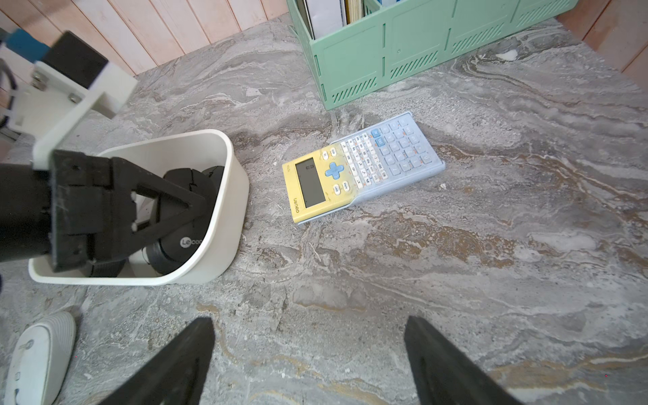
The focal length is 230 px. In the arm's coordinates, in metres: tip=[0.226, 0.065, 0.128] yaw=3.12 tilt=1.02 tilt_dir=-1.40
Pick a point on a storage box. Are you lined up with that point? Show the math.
Storage box: pixel (230, 210)
Spot straight below the gripper: (353, 335)
Offset right in the picture ≈ -0.113 m
Offset up in the picture ≈ 0.106 m
Picture right, in the arm's axes = (cos(yaw), sin(yaw)) = (cos(3.12), sin(3.12)) = (-1.000, 0.022)
Picture up, in the arm's axes = (-sin(yaw), cos(yaw)) = (-0.022, -1.000)
Move = offset right · picture right + offset up · picture up = -0.113 · (-1.000, 0.022) + 0.106 · (-0.022, -1.000) = (0.111, -0.108) m
Target = tip + move = (0.226, 0.065) + (0.111, -0.108) = (0.337, -0.043) m
Length of the move = √(0.111² + (-0.108)²) = 0.155 m
Lined up (within 0.02 m)? 0.155 ≥ 0.02, so no
